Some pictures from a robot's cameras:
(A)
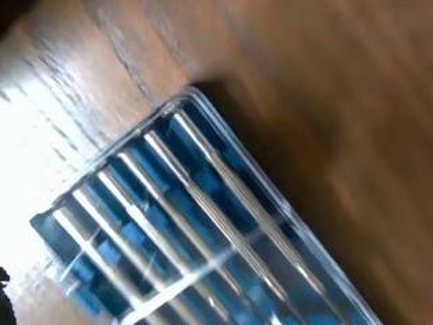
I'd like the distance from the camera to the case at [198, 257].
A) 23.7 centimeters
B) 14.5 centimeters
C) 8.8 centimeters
B
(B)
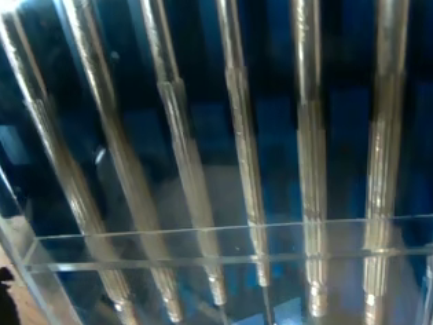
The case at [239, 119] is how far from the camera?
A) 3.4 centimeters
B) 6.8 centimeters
B
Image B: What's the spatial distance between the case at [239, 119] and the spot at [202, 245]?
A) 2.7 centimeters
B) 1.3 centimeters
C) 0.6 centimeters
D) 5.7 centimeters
A
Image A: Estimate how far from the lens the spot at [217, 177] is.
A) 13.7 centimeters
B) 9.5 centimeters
A
